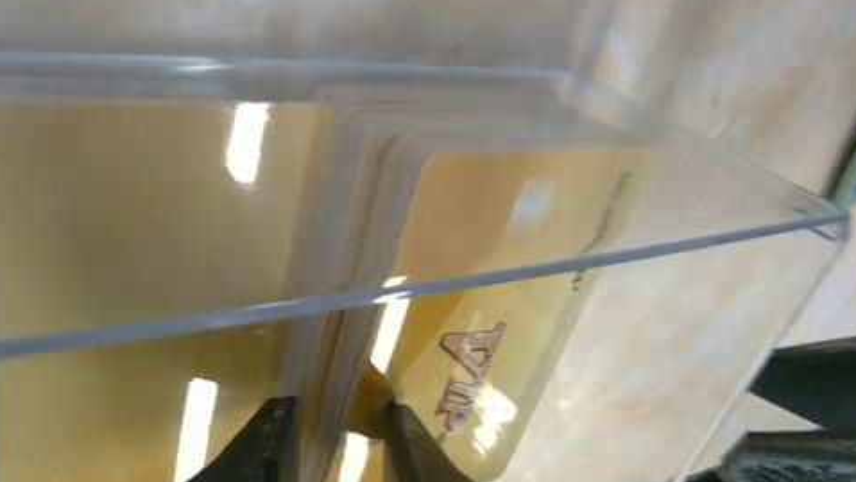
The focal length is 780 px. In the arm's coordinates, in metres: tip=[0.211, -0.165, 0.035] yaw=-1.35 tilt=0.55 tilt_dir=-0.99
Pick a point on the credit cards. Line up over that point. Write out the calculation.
Credit cards: at (495, 344)
Where the gripper would land: (333, 424)
Offset right in the image ≈ 0.030 m
Offset up in the image ≈ 0.014 m
Image right, in the arm's axes = (cos(yaw), sin(yaw)) = (cos(-1.35), sin(-1.35)) = (0.219, -0.976)
Image up, in the arm's axes = (-sin(yaw), cos(yaw)) = (0.976, 0.219)
Move = offset right · image right + offset up · image up = 0.030 · (0.219, -0.976) + 0.014 · (0.976, 0.219) = (0.020, -0.026) m
Goal = tip + move = (0.211, -0.165) + (0.020, -0.026) = (0.231, -0.191) m
Distance to move = √(0.020² + (-0.026)²) = 0.033 m
Lined up to begin with (within 0.02 m)? 0.033 ≥ 0.02, so no
